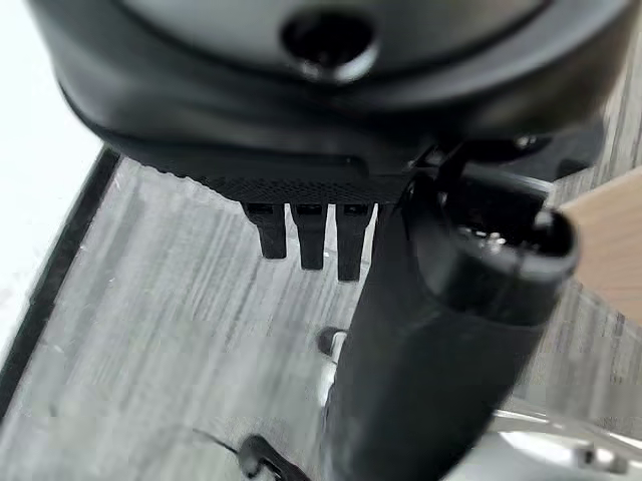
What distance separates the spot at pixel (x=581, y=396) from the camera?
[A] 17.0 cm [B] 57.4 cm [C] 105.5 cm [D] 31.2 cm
B
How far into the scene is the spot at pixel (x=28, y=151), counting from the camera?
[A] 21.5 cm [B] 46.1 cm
B
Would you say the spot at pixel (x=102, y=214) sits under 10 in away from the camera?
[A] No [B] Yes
A
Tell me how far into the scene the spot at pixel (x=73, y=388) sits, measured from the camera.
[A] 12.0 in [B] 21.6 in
B
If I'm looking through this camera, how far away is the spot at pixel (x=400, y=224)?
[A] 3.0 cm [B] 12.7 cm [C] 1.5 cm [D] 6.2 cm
D
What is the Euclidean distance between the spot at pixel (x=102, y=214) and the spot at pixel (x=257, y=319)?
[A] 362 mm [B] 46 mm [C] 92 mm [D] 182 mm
A
